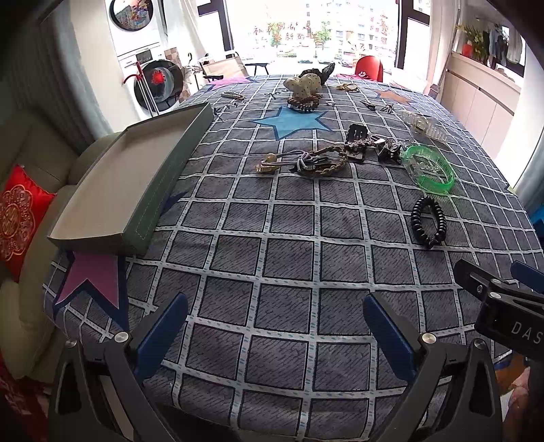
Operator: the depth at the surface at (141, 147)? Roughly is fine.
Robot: 31 centimeters
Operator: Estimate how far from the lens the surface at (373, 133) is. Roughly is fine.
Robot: 27 centimeters
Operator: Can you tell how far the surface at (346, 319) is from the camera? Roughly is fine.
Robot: 13 centimeters
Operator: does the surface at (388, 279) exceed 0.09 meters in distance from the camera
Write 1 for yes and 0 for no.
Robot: 1
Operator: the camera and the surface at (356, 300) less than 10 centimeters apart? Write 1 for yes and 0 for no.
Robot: 0
